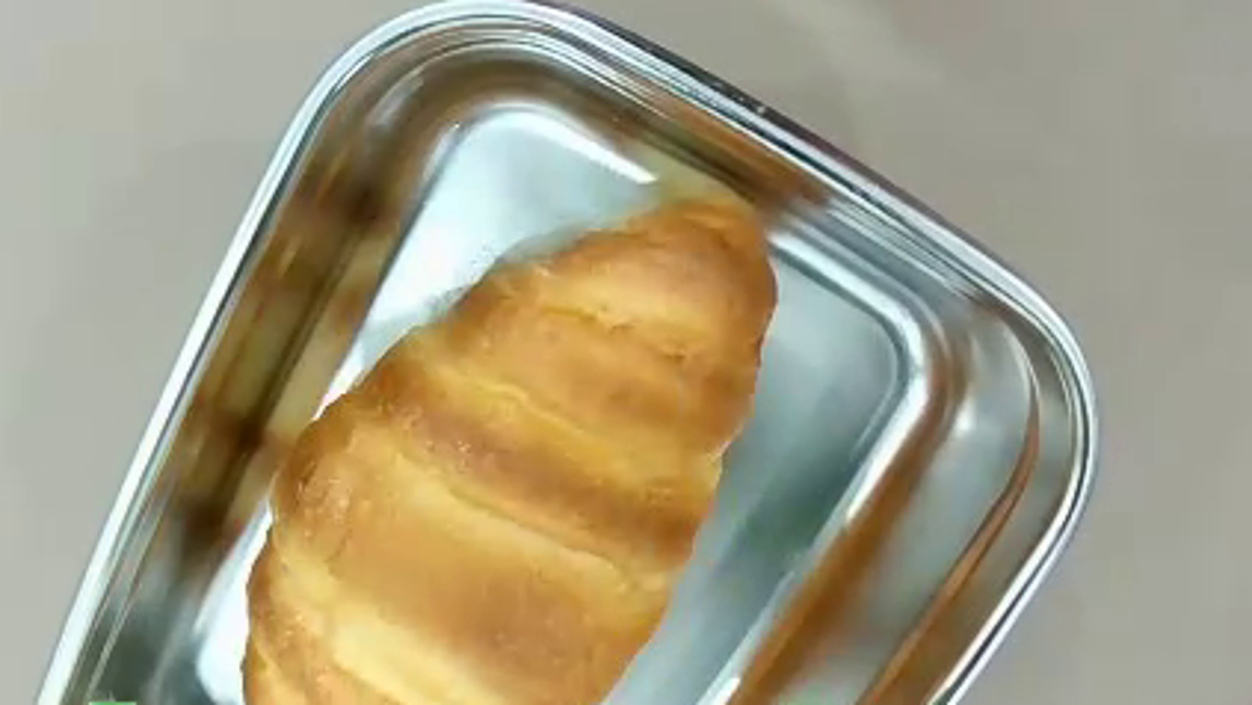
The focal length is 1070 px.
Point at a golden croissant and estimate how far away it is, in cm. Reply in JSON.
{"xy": [498, 505], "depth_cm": 16.6}
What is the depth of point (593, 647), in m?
0.171
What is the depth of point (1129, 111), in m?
0.175
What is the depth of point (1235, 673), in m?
0.203
